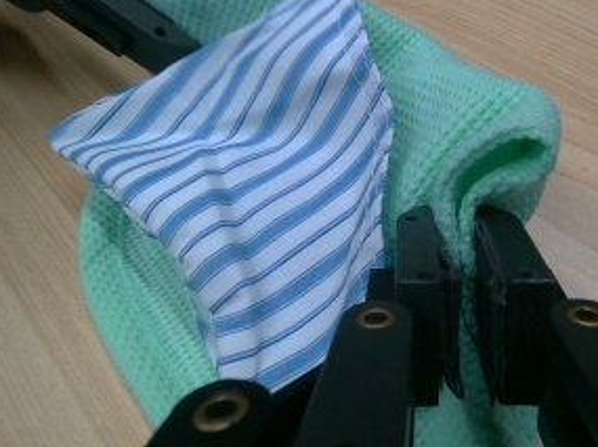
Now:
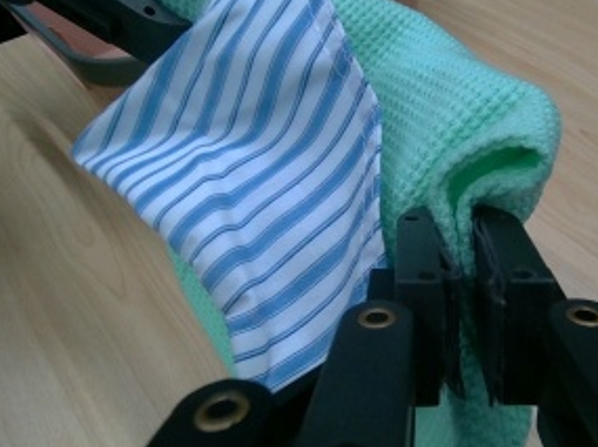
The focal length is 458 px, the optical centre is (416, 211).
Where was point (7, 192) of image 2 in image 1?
out of view
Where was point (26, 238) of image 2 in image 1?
out of view
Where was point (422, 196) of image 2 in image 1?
moved
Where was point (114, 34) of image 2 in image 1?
moved
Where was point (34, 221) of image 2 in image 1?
out of view
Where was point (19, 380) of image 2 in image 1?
out of view
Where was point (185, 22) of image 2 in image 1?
moved
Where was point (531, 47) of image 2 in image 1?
out of view
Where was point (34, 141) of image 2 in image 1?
out of view
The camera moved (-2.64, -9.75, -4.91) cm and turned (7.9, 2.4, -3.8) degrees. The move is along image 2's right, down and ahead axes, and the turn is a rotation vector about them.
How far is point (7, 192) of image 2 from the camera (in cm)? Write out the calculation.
Match in image 1: out of view, so can't triangulate
Depth ≈ 30.2 cm
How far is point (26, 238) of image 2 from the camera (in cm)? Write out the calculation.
Match in image 1: out of view, so can't triangulate
Depth ≈ 27.9 cm
